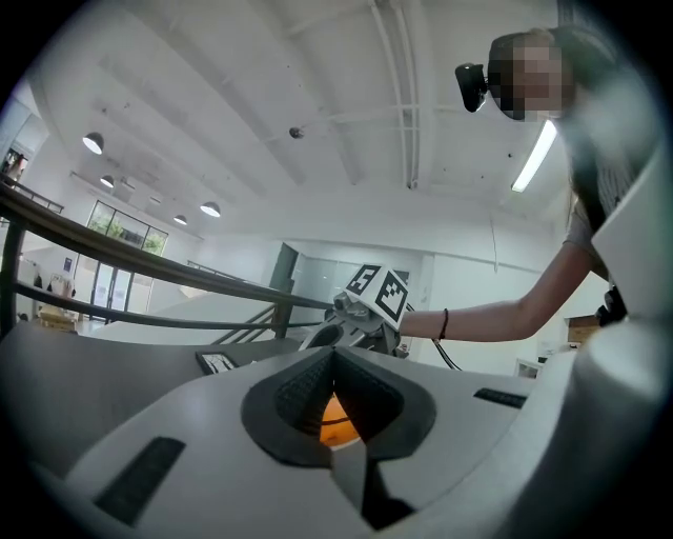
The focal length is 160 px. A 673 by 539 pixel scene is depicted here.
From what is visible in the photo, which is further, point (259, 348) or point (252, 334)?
point (252, 334)

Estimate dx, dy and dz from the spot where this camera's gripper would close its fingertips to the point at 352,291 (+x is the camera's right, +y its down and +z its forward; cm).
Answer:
(2.1, -2.2, 12.2)

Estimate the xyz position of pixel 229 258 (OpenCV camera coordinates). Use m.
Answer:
(-3.218, -0.351, 4.458)

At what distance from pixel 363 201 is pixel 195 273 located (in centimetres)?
305.3

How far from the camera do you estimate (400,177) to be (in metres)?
2.699

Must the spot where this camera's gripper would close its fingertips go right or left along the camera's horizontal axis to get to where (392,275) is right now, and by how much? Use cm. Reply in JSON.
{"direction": "right", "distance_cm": 7.5}

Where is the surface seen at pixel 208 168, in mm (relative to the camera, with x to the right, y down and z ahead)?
(-3108, -2529, 2980)

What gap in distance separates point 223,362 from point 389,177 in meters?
3.524

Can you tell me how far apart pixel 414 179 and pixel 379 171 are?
2.346 ft

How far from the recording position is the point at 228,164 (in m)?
2.927

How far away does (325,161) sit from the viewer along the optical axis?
2.838 m

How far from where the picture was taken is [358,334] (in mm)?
191

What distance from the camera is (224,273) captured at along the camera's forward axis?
173.28 inches

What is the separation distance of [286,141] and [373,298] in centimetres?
350.1

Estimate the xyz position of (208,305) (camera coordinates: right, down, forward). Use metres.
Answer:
(-1.742, 0.509, 1.875)

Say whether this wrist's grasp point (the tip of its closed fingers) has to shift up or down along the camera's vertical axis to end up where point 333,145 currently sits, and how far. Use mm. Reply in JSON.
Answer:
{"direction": "up", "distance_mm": 2255}

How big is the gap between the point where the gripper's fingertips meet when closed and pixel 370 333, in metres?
0.085

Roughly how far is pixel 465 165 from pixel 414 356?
3.248 meters

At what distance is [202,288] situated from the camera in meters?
0.572

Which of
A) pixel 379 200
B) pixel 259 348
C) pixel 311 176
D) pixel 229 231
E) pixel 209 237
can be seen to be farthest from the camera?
pixel 209 237

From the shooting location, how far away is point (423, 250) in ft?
7.798

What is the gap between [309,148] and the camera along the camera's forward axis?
8.496 feet

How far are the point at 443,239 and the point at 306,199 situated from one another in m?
2.965

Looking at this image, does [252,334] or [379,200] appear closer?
[252,334]

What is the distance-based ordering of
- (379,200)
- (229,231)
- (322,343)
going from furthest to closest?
(229,231) → (379,200) → (322,343)

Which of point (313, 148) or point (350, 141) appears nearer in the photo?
point (350, 141)

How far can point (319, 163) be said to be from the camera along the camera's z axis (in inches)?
115.36
